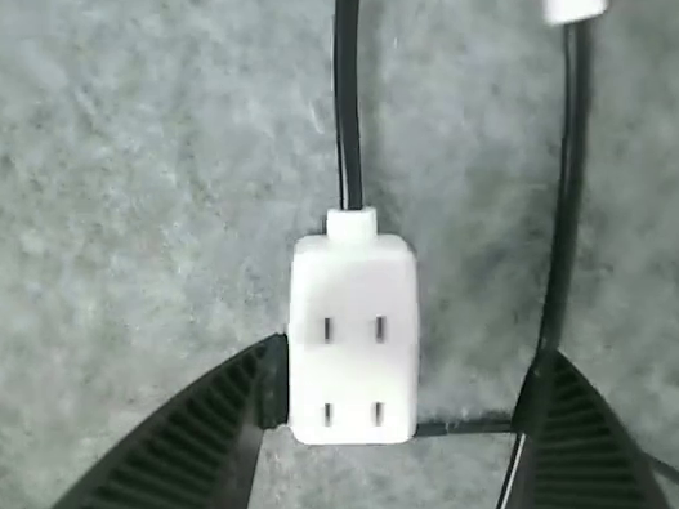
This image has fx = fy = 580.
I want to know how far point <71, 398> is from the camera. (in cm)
15.8 centimetres

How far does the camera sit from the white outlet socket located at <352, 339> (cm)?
11.7 centimetres

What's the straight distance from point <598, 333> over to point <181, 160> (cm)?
11.7 centimetres

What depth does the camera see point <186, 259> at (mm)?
149 millimetres

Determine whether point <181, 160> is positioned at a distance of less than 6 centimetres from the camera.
no

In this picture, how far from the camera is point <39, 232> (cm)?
14.7 centimetres

